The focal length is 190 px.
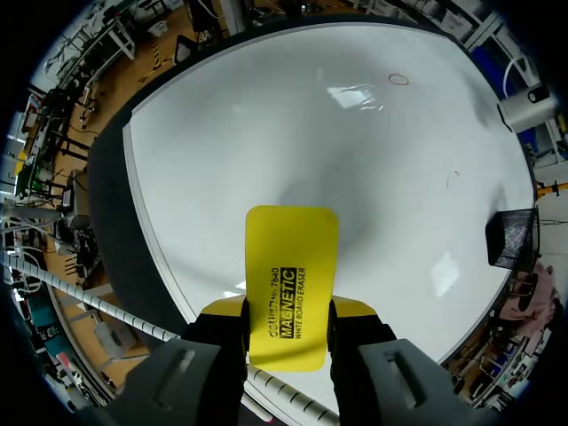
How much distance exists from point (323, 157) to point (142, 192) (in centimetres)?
20.7

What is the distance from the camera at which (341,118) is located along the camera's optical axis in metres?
0.172

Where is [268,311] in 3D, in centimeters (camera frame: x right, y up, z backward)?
(-1.0, -4.8, -8.7)

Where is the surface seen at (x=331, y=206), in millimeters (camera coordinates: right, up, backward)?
(39, 10, -167)

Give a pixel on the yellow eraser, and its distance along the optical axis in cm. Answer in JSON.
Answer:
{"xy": [292, 282], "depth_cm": 8.9}

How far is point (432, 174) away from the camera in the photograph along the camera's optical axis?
0.550 ft

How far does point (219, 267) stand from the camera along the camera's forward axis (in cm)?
16.5

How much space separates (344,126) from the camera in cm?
17.1

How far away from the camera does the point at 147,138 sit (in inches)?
6.83

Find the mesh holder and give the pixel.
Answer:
[510,240]

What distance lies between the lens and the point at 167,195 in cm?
16.9

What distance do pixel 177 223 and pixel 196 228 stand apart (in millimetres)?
24

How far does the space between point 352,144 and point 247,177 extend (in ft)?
0.358

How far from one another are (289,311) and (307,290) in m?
0.015

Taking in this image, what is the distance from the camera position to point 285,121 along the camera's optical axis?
0.172 m

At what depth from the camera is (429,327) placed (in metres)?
0.158

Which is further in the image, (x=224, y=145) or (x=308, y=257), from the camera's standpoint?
(x=224, y=145)

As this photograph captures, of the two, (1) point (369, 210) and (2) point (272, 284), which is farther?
(1) point (369, 210)
